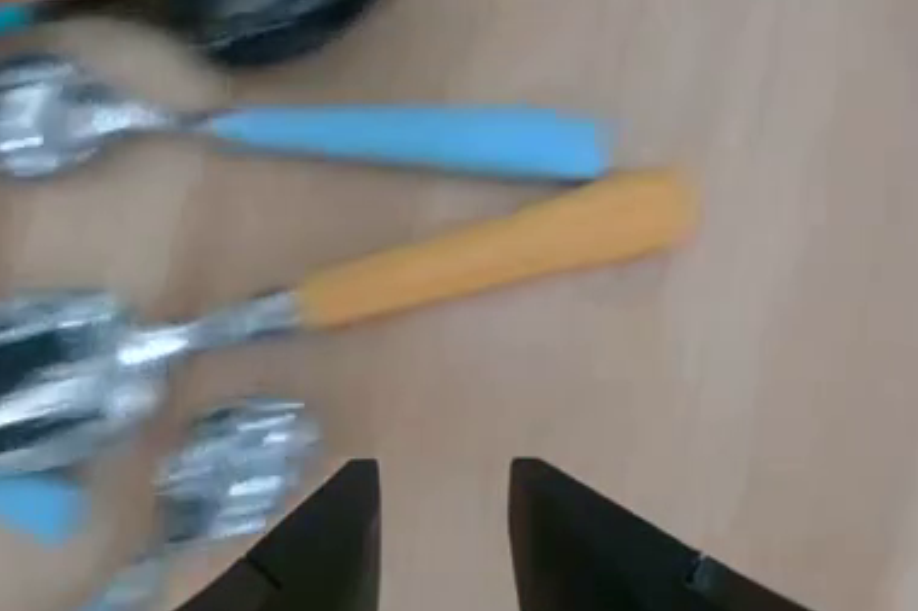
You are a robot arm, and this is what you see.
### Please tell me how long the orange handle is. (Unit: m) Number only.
0.094

